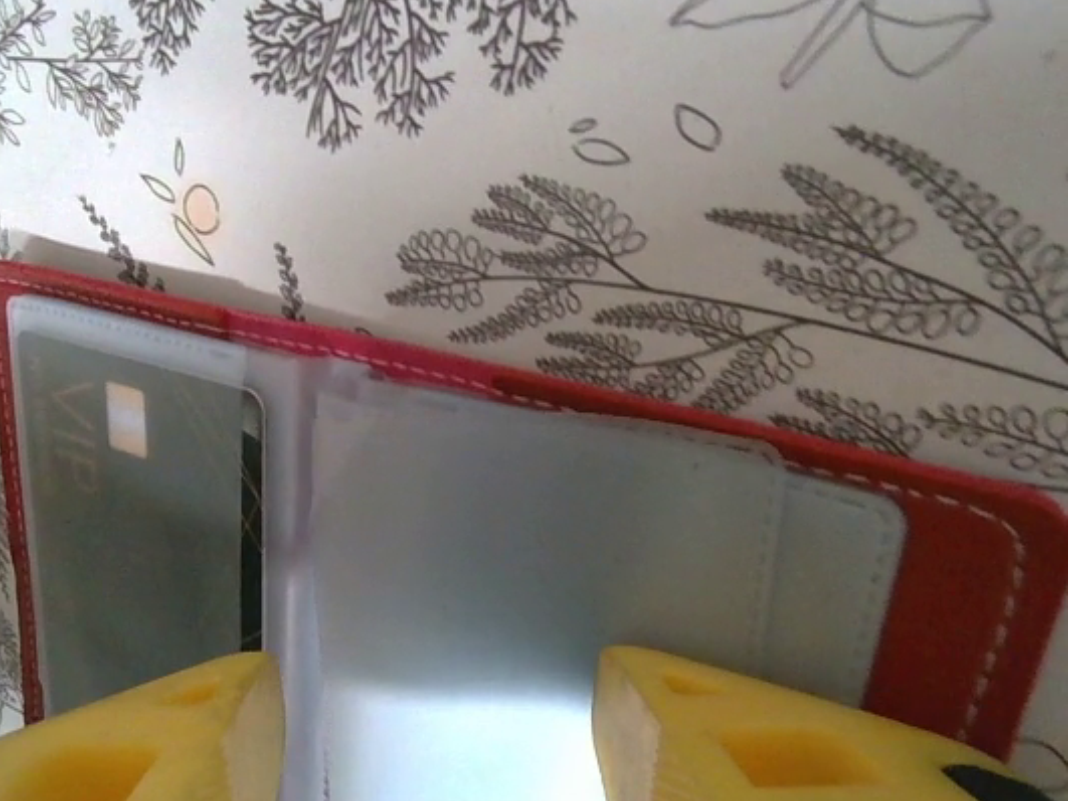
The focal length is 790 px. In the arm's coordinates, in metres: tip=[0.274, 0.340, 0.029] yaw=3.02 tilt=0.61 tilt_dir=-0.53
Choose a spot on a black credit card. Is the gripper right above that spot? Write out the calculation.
Black credit card: pixel (139, 451)
Where the gripper would land: (481, 645)
Gap right in the image ≈ -0.056 m
Gap up in the image ≈ 0.019 m
Image right, in the arm's axes = (cos(yaw), sin(yaw)) = (cos(3.02), sin(3.02)) = (-0.993, 0.121)
Image up, in the arm's axes = (-sin(yaw), cos(yaw)) = (-0.121, -0.993)
Move = gap right × image right + gap up × image up = -0.056 × (-0.993, 0.121) + 0.019 × (-0.121, -0.993) = (0.053, -0.026) m
New position = tip + move = (0.274, 0.340) + (0.053, -0.026) = (0.327, 0.314) m
Distance to move = √(0.053² + (-0.026)²) = 0.059 m
Lined up (within 0.02 m)? 0.059 ≥ 0.02, so no
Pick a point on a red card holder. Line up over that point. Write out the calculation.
Red card holder: pixel (980, 578)
Where the gripper would land: (481, 645)
Gap right in the image ≈ 0.052 m
Gap up in the image ≈ 0.019 m
Image right, in the arm's axes = (cos(yaw), sin(yaw)) = (cos(3.02), sin(3.02)) = (-0.993, 0.121)
Image up, in the arm's axes = (-sin(yaw), cos(yaw)) = (-0.121, -0.993)
Move = gap right × image right + gap up × image up = 0.052 × (-0.993, 0.121) + 0.019 × (-0.121, -0.993) = (-0.054, -0.013) m
New position = tip + move = (0.274, 0.340) + (-0.054, -0.013) = (0.220, 0.327) m
Distance to move = √((-0.054)² + (-0.013)²) = 0.056 m
Lined up before moving (within 0.02 m)? 0.056 ≥ 0.02, so no
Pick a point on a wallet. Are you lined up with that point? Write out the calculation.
Wallet: pixel (431, 526)
Where the gripper would land: (481, 645)
Gap right in the image ≈ -0.007 m
Gap up in the image ≈ 0.015 m
Image right, in the arm's axes = (cos(yaw), sin(yaw)) = (cos(3.02), sin(3.02)) = (-0.993, 0.121)
Image up, in the arm's axes = (-sin(yaw), cos(yaw)) = (-0.121, -0.993)
Move = gap right × image right + gap up × image up = -0.007 × (-0.993, 0.121) + 0.015 × (-0.121, -0.993) = (0.005, -0.016) m
New position = tip + move = (0.274, 0.340) + (0.005, -0.016) = (0.279, 0.324) m
Distance to move = √(0.005² + (-0.016)²) = 0.017 m
Lined up (within 0.02 m)? 0.017 < 0.02, so yes
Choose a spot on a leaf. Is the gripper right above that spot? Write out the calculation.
Leaf: pixel (928, 9)
Where the gripper would land: (481, 645)
Gap right in the image ≈ 0.043 m
Gap up in the image ≈ 0.071 m
Image right, in the arm's axes = (cos(yaw), sin(yaw)) = (cos(3.02), sin(3.02)) = (-0.993, 0.121)
Image up, in the arm's axes = (-sin(yaw), cos(yaw)) = (-0.121, -0.993)
Move = gap right × image right + gap up × image up = 0.043 × (-0.993, 0.121) + 0.071 × (-0.121, -0.993) = (-0.051, -0.065) m
New position = tip + move = (0.274, 0.340) + (-0.051, -0.065) = (0.223, 0.275) m
Distance to move = √((-0.051)² + (-0.065)²) = 0.083 m
Lined up (within 0.02 m)? 0.083 ≥ 0.02, so no
